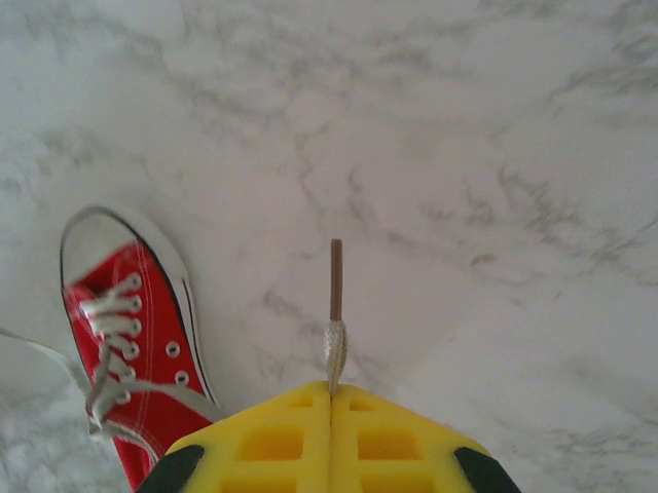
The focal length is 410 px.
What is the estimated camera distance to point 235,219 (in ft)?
1.00

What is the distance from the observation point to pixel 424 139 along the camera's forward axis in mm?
286

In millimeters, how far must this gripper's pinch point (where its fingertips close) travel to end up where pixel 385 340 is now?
175

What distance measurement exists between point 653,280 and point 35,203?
1.541 ft

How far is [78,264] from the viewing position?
331 millimetres

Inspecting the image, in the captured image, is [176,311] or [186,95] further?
[186,95]

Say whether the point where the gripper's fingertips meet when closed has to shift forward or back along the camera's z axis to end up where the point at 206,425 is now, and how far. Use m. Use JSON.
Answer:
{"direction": "forward", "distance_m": 0.145}

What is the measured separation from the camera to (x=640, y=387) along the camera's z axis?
225 mm

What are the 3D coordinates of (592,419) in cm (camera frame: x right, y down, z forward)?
(15.0, 9.6, 22.7)

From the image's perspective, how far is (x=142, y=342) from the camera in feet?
0.82

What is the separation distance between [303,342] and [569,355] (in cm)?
16.3

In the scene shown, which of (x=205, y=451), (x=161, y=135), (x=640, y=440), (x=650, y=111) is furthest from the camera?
(x=161, y=135)

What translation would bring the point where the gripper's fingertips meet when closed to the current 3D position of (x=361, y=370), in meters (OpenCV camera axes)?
(0.020, 0.042, 0.168)

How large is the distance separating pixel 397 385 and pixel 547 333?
9.6 cm

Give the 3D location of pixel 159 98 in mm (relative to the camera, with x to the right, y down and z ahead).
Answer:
(-146, -132, 348)

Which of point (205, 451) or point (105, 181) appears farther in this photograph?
point (105, 181)

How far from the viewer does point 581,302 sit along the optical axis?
0.24 metres

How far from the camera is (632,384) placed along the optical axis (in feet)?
0.74

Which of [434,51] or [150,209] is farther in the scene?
[150,209]

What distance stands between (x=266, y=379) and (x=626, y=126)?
11.30 inches

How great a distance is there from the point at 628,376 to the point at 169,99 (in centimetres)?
38.6

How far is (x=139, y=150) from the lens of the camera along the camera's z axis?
0.34 meters

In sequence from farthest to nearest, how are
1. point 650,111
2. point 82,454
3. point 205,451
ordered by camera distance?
point 82,454
point 650,111
point 205,451

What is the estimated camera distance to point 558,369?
0.775ft

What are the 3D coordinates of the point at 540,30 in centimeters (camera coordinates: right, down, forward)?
(14.9, -15.5, 28.3)

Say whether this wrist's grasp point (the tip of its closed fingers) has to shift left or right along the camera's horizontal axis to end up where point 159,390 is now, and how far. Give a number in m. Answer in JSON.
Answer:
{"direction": "left", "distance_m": 0.099}

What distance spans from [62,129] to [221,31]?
0.17 meters
